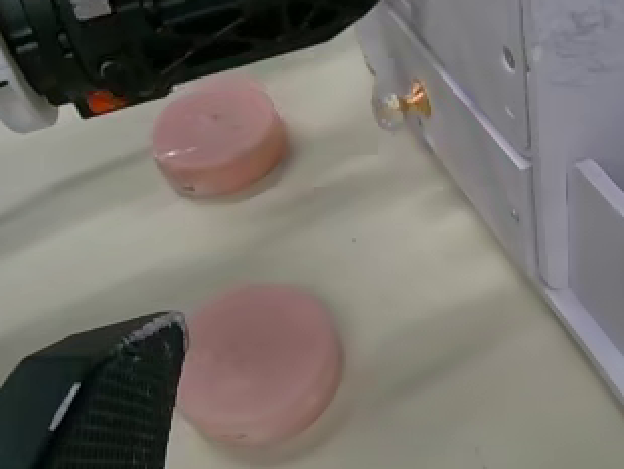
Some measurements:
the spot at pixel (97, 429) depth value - 7.4 centimeters
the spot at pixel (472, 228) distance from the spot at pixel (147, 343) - 20.9 centimeters
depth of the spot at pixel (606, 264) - 19.9 centimeters
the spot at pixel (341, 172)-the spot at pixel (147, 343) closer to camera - the spot at pixel (147, 343)
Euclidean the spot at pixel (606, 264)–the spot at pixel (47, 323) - 20.4 centimeters
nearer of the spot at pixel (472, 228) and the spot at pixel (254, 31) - the spot at pixel (254, 31)
